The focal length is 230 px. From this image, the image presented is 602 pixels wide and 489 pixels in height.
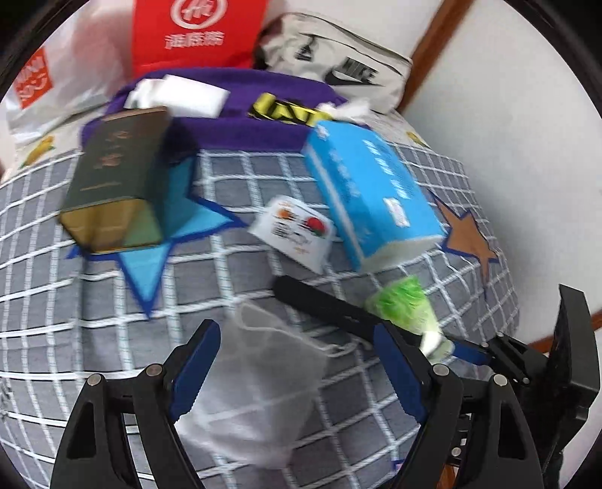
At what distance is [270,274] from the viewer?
177mm

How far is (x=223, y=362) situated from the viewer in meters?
0.138

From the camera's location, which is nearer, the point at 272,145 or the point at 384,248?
the point at 384,248

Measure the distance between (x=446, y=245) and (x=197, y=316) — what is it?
0.300m

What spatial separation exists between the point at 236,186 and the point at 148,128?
10.2 centimetres

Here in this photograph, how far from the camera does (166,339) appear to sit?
132 mm

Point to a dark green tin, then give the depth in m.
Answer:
(116, 180), 0.108 m

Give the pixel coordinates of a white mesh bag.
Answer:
(260,391)

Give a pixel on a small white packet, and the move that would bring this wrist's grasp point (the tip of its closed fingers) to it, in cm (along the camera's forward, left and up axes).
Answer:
(294, 229), offset (7.0, 0.2, 6.2)

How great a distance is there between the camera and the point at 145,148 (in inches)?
4.95

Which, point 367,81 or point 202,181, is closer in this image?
point 202,181

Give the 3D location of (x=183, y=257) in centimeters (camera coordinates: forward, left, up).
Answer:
(16.3, 8.7, 0.3)

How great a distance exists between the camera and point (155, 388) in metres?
0.058

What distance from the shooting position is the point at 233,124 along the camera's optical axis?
0.200 meters

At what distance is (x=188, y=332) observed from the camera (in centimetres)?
13.9

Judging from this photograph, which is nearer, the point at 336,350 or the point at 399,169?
the point at 336,350

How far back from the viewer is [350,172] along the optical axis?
0.183m

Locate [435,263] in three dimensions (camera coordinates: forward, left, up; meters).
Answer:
(0.236, -0.162, -0.003)

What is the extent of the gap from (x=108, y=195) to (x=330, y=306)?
0.544ft

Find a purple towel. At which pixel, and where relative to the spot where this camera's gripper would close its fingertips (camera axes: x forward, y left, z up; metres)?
(225, 127), offset (0.070, 0.073, 0.172)

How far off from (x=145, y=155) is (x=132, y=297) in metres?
0.102
